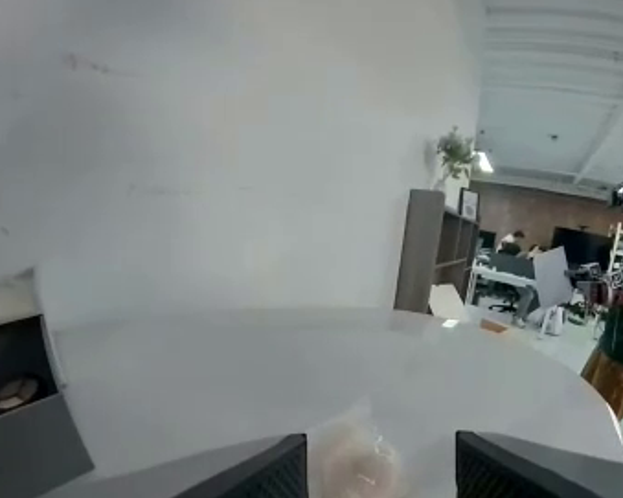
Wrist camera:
Query: Depth check: which is nearer the camera, the spot at (579, 129) or the spot at (486, 293)?
Result: spot at (579, 129)
Query: At what distance from the camera does the spot at (502, 57) appear, in m? Roughly is fine. Leave out the unit.
Result: 1.9
Query: What is the distance between the camera and the spot at (579, 173), in m? Roughly is fine. Leave out the unit.
Result: 3.0
Query: Work out how far the spot at (535, 107) is from the camera's viewpoint. In m, please. Roughly is fine. Leave out the unit.
Result: 2.3
